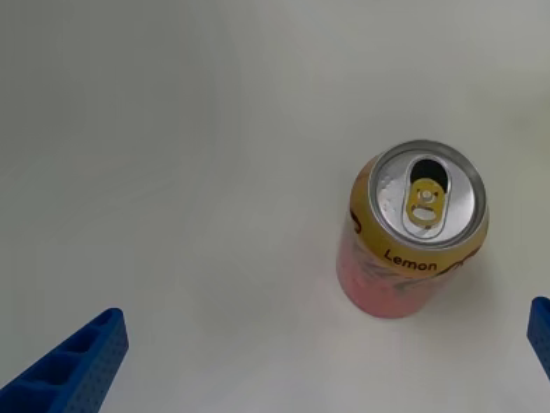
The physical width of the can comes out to 60mm.
